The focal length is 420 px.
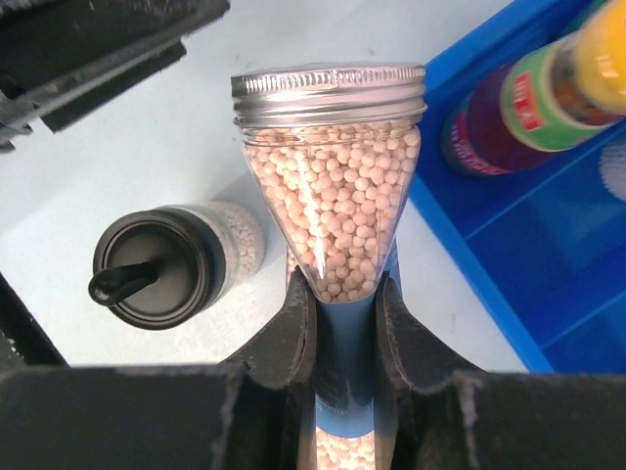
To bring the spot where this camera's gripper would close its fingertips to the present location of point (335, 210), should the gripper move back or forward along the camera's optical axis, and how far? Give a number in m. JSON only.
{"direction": "back", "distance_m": 0.040}

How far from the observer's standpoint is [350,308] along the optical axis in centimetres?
11.4

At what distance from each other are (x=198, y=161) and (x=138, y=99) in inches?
2.47

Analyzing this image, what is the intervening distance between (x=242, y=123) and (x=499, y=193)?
222 mm

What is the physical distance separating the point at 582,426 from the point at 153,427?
0.107 feet

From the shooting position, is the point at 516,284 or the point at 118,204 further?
the point at 118,204

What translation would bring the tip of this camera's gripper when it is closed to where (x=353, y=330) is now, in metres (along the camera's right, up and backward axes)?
(-0.002, -0.010, 0.032)

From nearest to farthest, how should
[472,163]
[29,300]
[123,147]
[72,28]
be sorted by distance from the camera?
[72,28] → [472,163] → [123,147] → [29,300]

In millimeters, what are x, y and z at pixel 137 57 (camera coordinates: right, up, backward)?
(-56, 57, -142)

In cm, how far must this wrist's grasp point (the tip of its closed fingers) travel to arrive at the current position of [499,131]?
9.9

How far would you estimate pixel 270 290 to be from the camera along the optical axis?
0.327 m

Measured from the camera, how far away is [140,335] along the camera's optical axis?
1.134 feet

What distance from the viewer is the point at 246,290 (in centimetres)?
32.9

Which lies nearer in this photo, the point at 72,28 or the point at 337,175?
the point at 337,175

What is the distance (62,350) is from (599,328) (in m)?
0.417

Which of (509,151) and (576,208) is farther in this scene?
(576,208)

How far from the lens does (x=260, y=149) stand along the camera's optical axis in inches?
4.47

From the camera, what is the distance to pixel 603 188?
280 millimetres

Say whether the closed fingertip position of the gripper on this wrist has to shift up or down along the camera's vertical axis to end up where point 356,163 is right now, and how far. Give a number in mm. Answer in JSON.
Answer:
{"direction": "up", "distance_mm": 35}

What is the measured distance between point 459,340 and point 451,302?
0.100 feet

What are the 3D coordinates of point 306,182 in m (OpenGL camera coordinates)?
(-0.001, 0.013, -0.108)

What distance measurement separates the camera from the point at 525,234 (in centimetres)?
29.2

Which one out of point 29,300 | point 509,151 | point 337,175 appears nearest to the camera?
point 337,175

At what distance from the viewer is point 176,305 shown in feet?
0.713

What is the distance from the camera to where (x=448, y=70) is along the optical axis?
21.3cm

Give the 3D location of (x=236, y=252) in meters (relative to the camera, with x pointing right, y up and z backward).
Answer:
(-0.044, -0.010, -0.252)

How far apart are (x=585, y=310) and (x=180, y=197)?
28.9 centimetres
